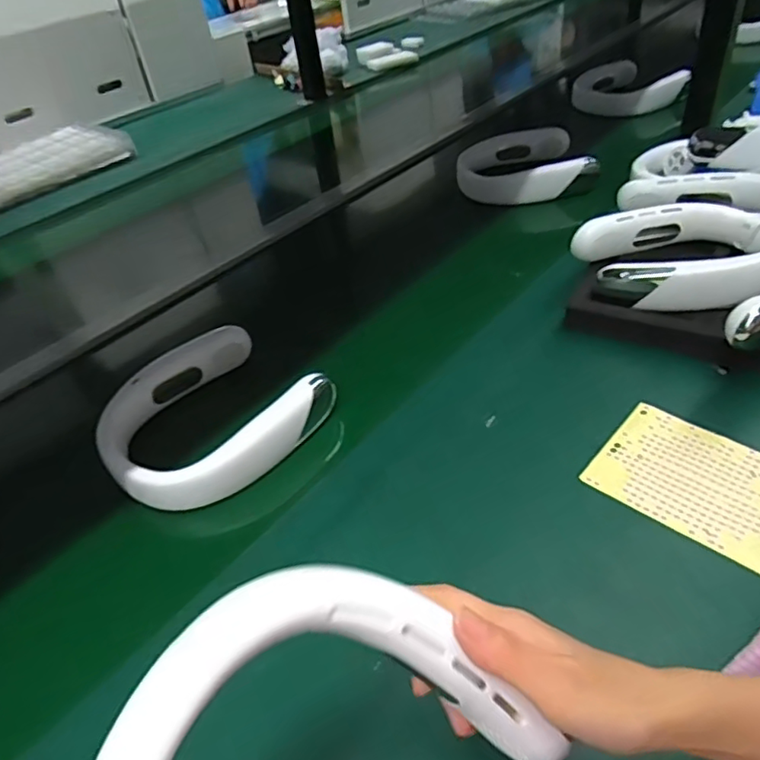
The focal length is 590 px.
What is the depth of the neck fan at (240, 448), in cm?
58.5
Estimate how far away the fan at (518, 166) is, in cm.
96.4
